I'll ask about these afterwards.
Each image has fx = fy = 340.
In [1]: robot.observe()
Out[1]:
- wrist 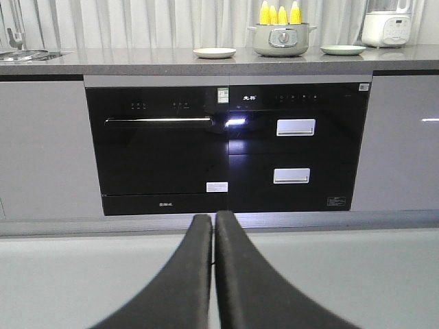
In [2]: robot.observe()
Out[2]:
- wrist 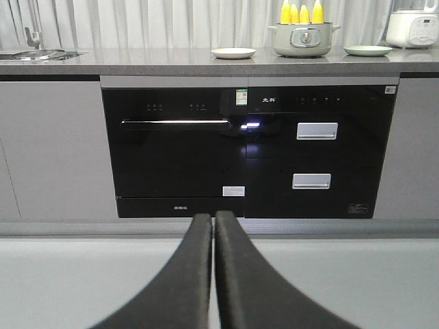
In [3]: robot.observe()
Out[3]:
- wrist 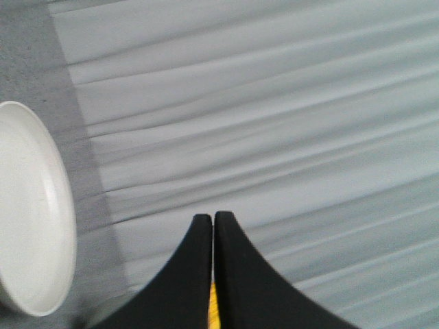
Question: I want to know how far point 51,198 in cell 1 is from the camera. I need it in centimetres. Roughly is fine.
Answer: The estimated depth of point 51,198 in cell 1 from the camera is 157 cm.

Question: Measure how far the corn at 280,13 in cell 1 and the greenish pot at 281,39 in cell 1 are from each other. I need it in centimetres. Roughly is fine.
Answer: In the real scene, the corn at 280,13 in cell 1 and the greenish pot at 281,39 in cell 1 are separated by 24 cm, point to point.

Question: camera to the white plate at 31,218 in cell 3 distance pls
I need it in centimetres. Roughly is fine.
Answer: Looking through the camera, the white plate at 31,218 in cell 3 is about 38 cm away.

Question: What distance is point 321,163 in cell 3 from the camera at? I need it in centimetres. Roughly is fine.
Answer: The distance between the lens and point 321,163 in cell 3 is 89 cm.

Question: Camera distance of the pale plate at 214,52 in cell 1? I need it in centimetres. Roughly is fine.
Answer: The pale plate at 214,52 in cell 1 sits 156 cm from the camera.

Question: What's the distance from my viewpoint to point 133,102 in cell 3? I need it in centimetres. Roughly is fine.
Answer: From the lens, point 133,102 in cell 3 is about 73 cm away.

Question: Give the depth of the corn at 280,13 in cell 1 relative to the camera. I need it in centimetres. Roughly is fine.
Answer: The camera is separated from the corn at 280,13 in cell 1 by 157 cm.

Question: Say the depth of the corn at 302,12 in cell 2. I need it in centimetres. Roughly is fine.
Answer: The picture puts the corn at 302,12 in cell 2 at a depth of 152 cm.

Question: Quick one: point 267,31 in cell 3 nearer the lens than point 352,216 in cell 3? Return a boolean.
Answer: True

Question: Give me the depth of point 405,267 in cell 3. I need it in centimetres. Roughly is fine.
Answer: The z-distance from the camera to point 405,267 in cell 3 is 99 cm.

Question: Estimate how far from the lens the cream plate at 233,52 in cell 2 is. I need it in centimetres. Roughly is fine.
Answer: The estimated depth of the cream plate at 233,52 in cell 2 from the camera is 152 cm.

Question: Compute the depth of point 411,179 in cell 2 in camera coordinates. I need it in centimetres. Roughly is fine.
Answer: Point 411,179 in cell 2 is at a depth of 148 cm.

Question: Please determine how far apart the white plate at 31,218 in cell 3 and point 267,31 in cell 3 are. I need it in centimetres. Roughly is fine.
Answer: The straight-line distance between the white plate at 31,218 in cell 3 and point 267,31 in cell 3 is 61 cm.

